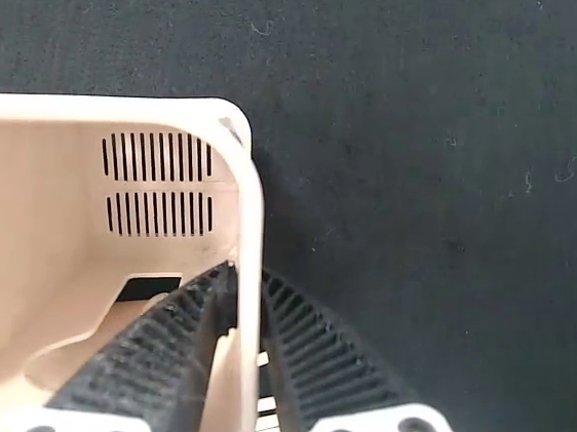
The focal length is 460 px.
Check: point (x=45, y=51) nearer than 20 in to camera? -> yes
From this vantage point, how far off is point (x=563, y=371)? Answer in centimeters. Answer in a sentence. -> Along the camera's viewing axis, point (x=563, y=371) is 24.6 cm out.
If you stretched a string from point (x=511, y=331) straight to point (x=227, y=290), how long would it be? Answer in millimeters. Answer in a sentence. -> In the real scene, point (x=511, y=331) and point (x=227, y=290) are separated by 186 mm, point to point.
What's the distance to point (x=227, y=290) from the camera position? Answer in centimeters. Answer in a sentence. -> The distance from the camera to point (x=227, y=290) is 12.1 cm.
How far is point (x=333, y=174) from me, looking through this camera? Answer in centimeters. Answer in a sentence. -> In camera coordinates, point (x=333, y=174) has a depth of 25.0 cm.
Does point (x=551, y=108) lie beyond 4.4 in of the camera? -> yes
